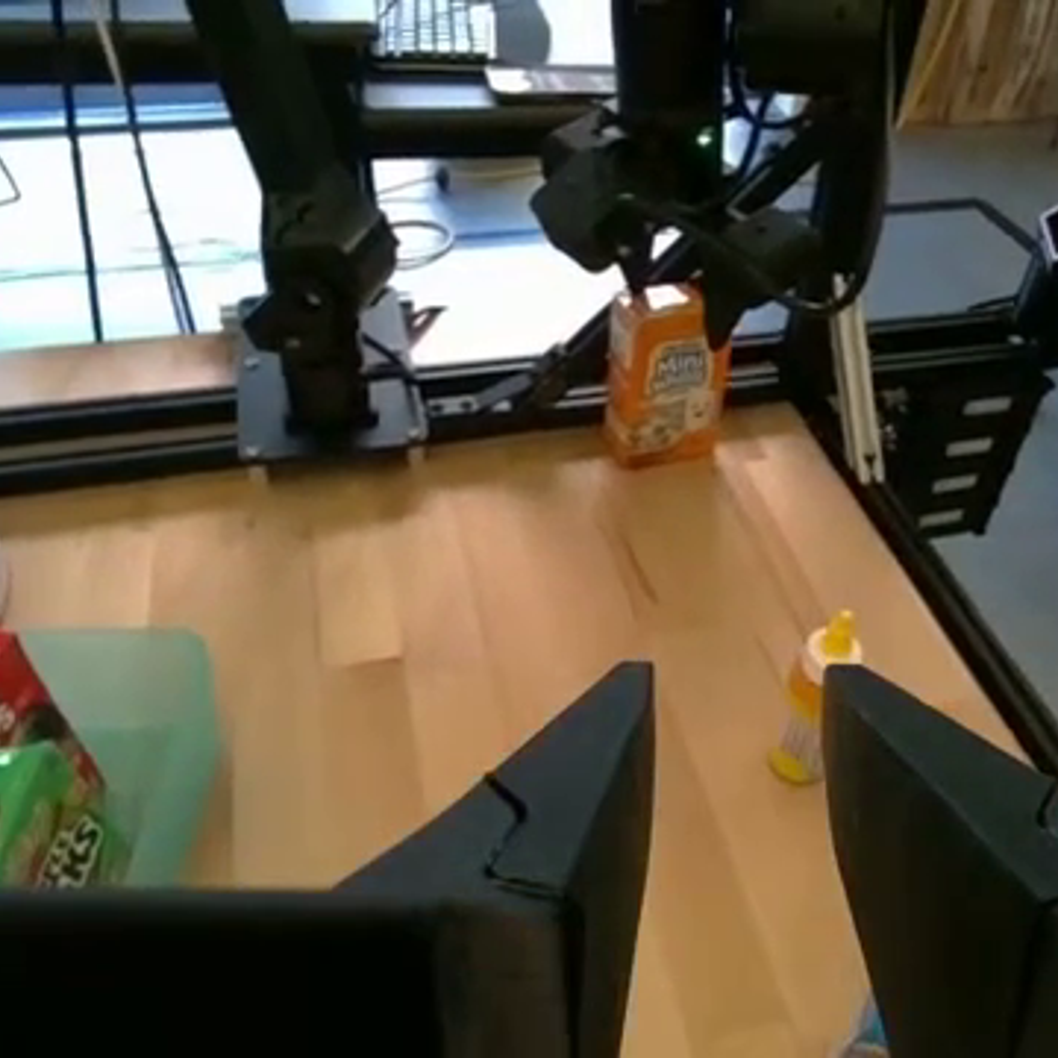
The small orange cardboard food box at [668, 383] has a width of 8.1 centimeters.
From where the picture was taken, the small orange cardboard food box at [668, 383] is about 65.1 centimeters away.
